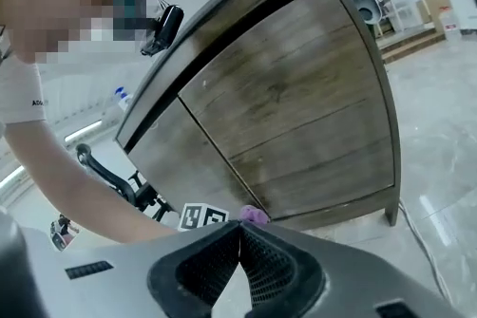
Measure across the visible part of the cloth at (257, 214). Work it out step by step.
Actual span ≈ 8.5 cm
Opposite edges: (240, 210), (269, 218)
Span in the image = √((269 - 240)² + (218 - 210)²) = 30 px
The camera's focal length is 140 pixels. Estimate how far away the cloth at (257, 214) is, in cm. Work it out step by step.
Depth = focal length · actual span / span in the image = 140 · 8.5 / 30 = 39.7 cm
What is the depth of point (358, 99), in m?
0.201
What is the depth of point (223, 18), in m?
0.196
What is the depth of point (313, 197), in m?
0.330
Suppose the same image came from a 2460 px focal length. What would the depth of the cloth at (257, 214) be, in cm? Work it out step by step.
Depth = focal length · actual span / span in the image = 2460 · 8.5 / 30 = 697.0 cm
